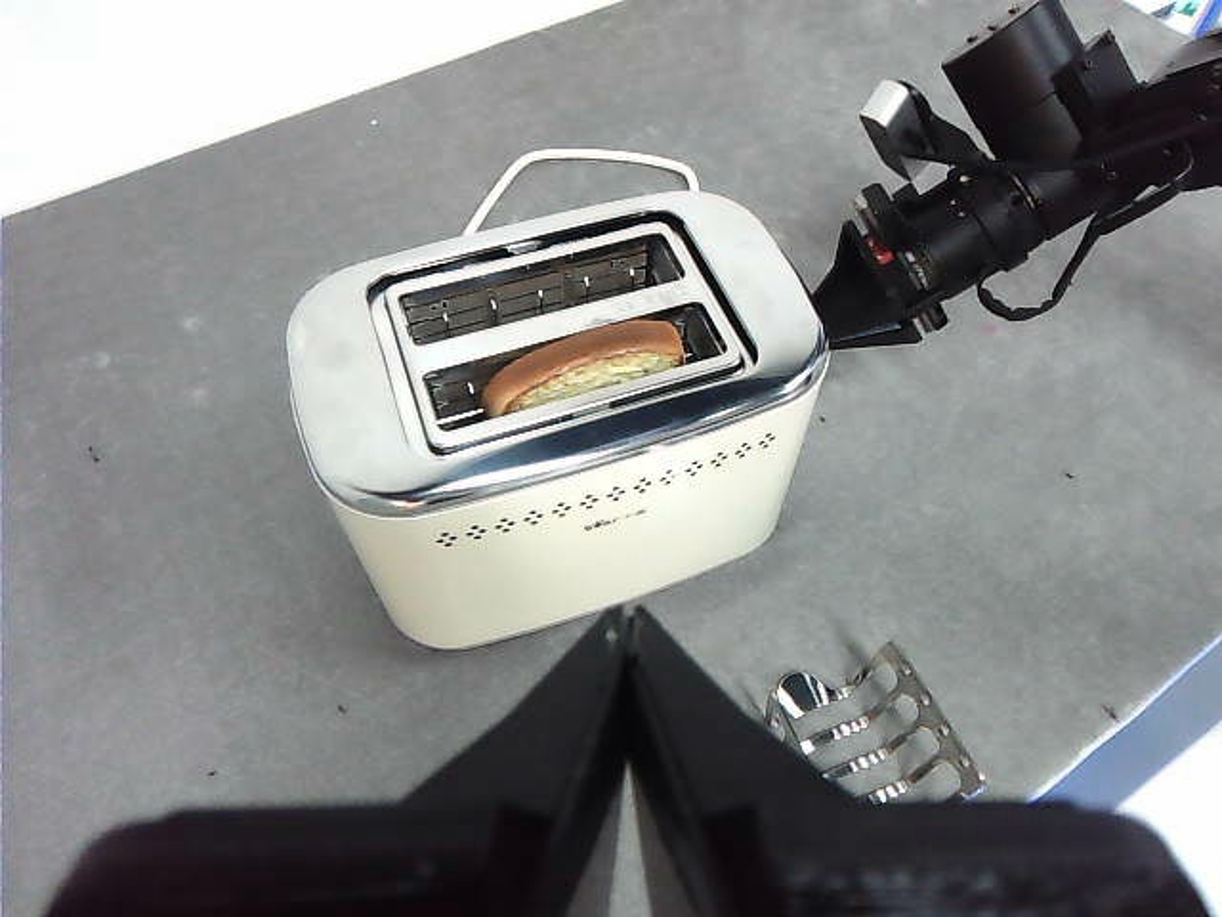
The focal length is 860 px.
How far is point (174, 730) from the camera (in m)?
0.485
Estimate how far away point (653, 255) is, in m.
0.457
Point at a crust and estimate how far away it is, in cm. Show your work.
Location: (638, 335)
Edge pixels: (483, 390), (679, 333)
Apparent size = √((679 - 483)² + (390 - 333)²) = 204 px
Real size ≈ 9.7 cm
Distance = focal length · real size / apparent size = 860 · 9.7 / 204 = 40.9 cm
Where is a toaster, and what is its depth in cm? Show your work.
Location: (524, 520)
Edge pixels: (336, 516), (793, 269)
Apparent size = √((793 - 336)² + (516 - 269)²) = 519 px
Real size ≈ 24.6 cm
Distance = focal length · real size / apparent size = 860 · 24.6 / 519 = 40.8 cm
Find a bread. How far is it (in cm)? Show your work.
Location: (596, 358)
Edge pixels: (483, 391), (677, 335)
Apparent size = √((677 - 483)² + (391 - 335)²) = 202 px
Real size ≈ 9.6 cm
Distance = focal length · real size / apparent size = 860 · 9.6 / 202 = 40.9 cm
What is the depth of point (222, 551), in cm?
54.6
